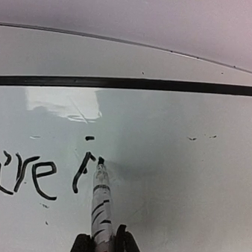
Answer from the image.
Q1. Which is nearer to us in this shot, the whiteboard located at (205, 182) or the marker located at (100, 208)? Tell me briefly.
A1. The marker is the nearer one.

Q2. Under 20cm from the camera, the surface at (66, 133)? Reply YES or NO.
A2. YES

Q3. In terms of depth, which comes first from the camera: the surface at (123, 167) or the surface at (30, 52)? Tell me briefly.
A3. Closer: the surface at (123, 167)

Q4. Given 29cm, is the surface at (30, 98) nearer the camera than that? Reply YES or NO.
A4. YES

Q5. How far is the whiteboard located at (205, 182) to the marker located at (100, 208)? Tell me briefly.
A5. I get 7.1cm.

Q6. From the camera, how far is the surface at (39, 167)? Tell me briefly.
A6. Somewhere near 14.5cm.

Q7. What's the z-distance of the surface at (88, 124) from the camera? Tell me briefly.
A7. It's 13.8cm away.

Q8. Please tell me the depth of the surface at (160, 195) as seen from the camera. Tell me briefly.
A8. 15.1cm from the camera.

